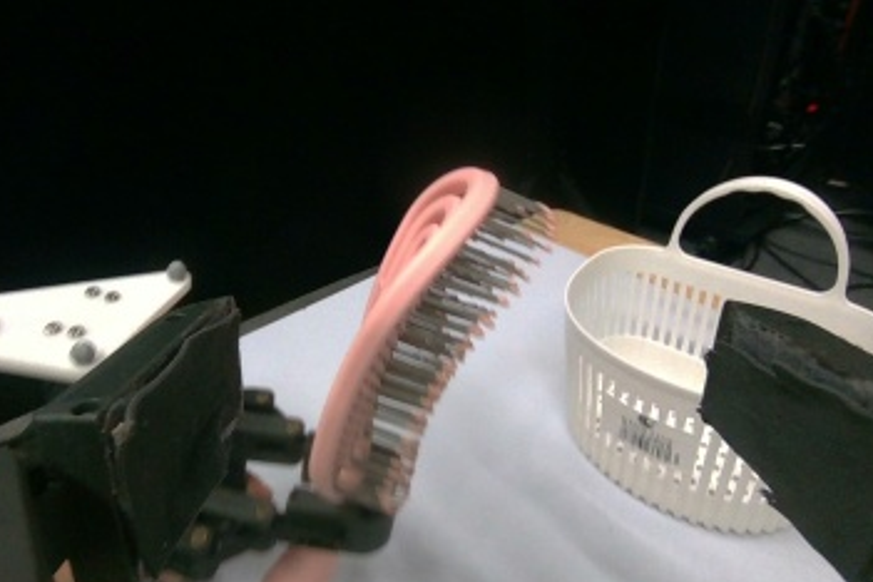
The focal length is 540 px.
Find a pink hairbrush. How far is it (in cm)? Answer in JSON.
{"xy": [471, 232], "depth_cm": 13.3}
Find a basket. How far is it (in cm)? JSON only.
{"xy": [647, 292], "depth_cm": 35.8}
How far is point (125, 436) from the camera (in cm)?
6.1
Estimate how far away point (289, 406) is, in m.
0.407
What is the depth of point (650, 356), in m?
0.372
